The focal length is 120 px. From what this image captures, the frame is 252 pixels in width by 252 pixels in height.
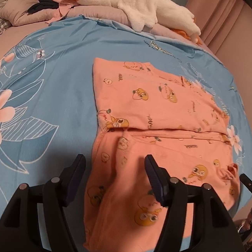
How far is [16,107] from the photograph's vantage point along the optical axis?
0.119m

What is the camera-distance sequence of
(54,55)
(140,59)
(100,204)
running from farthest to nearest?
(140,59) > (54,55) > (100,204)

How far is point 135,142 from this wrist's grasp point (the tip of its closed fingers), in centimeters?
3.2

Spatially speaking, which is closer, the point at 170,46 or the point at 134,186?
the point at 134,186

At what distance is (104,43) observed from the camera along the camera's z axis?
0.822ft

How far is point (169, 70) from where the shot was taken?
0.293 metres

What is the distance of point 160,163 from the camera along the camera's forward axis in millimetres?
141

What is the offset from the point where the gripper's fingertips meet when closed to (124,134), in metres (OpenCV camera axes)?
(0.008, -0.025, 0.020)

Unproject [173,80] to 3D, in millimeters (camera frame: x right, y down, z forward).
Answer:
(121, -112, 267)

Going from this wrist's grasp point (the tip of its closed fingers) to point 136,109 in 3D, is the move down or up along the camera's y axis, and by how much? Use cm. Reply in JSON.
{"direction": "up", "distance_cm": 5.7}

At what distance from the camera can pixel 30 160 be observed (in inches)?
3.86

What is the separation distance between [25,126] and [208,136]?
314 mm

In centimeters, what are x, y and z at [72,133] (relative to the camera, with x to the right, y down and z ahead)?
(-6.4, 0.9, 13.2)

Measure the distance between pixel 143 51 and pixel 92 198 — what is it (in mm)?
361

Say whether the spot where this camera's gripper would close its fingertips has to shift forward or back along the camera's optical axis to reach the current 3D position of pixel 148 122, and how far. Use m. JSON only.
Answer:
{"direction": "forward", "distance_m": 0.020}

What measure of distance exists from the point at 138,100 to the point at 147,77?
0.079 meters

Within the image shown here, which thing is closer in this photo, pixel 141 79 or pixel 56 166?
pixel 56 166

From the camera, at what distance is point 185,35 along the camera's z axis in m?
0.466

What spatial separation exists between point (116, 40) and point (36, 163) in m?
0.335

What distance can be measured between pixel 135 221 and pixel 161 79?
24.8 centimetres

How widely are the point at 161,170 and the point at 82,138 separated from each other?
3.71 inches

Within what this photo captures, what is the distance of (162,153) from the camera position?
15.1 centimetres

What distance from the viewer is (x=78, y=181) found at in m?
0.084

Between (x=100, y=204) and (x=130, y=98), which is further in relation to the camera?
(x=130, y=98)

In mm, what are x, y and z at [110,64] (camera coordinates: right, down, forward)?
(-28, -114, 199)

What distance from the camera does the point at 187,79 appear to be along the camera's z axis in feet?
0.955

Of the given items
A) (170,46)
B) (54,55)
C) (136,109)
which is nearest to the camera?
(136,109)
